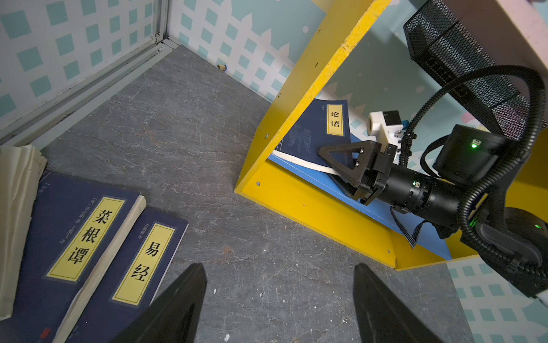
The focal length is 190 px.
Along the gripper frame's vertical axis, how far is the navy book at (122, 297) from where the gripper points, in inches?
6.0 down

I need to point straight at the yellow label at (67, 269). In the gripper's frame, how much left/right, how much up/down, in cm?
23.2 left, then 10.4 down

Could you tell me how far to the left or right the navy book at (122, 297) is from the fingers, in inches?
7.4 left

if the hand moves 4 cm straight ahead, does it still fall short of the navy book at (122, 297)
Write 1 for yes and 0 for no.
1

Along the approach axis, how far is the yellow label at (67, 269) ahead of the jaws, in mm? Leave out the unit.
83

